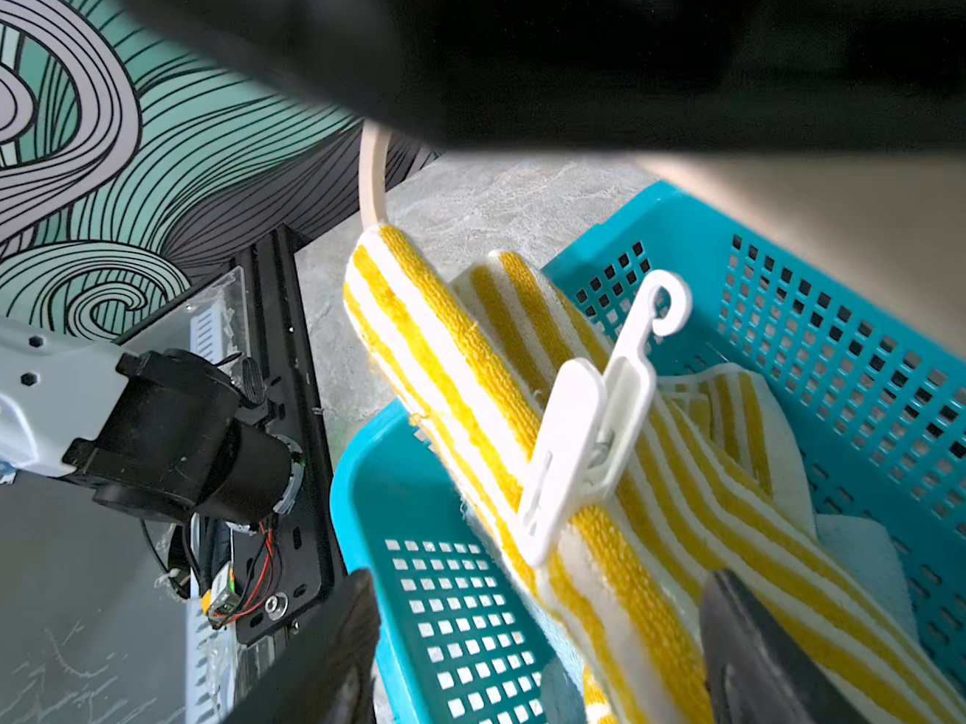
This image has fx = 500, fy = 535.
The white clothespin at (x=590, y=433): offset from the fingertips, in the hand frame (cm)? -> Right by 1.2 centimetres, up by 1.9 centimetres, forward by 2.4 centimetres
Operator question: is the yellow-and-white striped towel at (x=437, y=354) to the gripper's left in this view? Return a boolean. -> True
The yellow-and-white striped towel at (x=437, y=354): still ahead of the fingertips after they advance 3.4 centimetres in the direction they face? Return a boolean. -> True
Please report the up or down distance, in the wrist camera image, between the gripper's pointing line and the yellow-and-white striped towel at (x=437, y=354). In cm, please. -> Up by 1.0 centimetres
